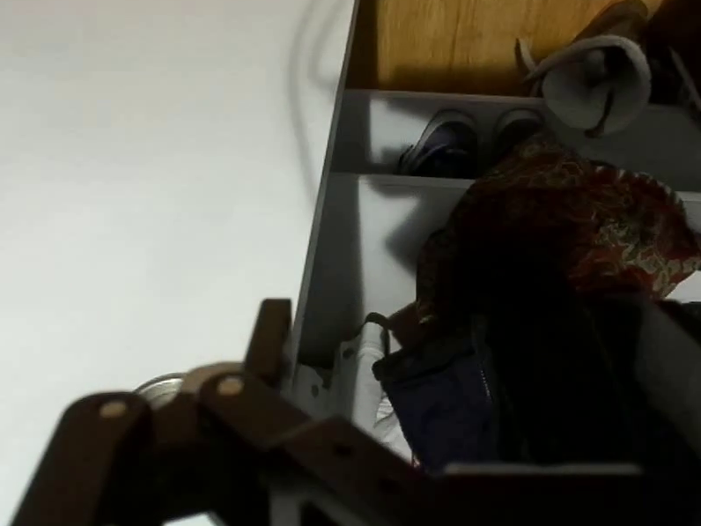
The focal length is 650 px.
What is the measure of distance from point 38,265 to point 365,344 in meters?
0.528

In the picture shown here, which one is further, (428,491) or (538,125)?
(538,125)

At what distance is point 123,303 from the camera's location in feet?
1.237

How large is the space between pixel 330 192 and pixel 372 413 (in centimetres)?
27.7

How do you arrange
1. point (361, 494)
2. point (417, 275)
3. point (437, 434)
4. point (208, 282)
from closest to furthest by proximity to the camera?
point (361, 494), point (208, 282), point (437, 434), point (417, 275)

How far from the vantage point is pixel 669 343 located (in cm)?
14.8

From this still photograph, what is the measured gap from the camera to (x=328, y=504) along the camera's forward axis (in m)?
0.086

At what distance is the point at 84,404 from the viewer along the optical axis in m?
0.107

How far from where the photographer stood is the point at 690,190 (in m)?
0.880

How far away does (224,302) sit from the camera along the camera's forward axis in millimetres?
378

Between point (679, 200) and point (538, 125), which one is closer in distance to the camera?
point (679, 200)

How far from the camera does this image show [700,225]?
80.1cm

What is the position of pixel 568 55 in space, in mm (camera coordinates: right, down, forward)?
(290, -277, 860)

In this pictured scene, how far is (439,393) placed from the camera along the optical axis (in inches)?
26.22

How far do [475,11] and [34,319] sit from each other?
0.912m

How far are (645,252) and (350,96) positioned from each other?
470 mm

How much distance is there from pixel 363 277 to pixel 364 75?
17.02 inches

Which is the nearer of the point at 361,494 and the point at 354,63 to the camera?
the point at 361,494

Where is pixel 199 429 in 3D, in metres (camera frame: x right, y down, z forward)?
(-0.026, 0.029, 0.111)

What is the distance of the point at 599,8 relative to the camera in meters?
1.045

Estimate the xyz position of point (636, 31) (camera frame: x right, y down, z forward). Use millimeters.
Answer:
(420, -341, 951)

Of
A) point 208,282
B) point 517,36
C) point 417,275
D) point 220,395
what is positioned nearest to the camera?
point 220,395

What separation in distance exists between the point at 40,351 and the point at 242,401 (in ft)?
0.968
